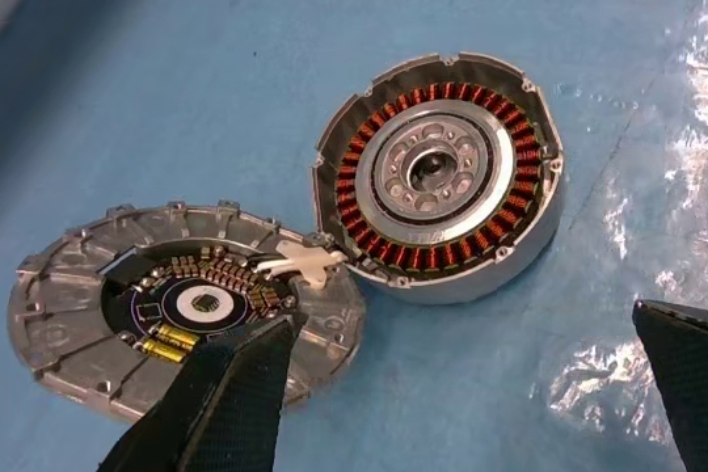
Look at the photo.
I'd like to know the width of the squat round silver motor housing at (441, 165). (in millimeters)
It measures about 84 mm.
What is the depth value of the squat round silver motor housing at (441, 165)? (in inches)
7.1 in.
